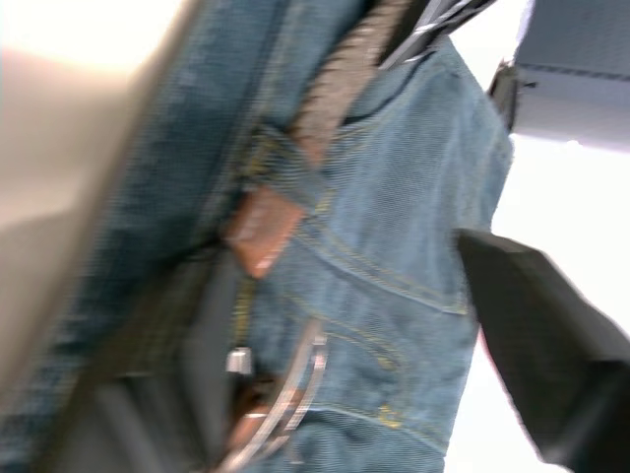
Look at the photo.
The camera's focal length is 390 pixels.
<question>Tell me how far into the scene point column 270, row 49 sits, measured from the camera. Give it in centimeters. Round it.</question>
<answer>11 cm</answer>
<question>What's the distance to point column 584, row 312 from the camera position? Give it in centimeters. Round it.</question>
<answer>7 cm</answer>
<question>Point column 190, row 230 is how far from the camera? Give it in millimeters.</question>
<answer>99 mm</answer>
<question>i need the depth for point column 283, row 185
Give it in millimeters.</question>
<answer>108 mm</answer>
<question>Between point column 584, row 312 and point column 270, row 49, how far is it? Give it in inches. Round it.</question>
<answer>4 in</answer>
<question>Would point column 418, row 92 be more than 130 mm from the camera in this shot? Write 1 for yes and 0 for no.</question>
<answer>1</answer>
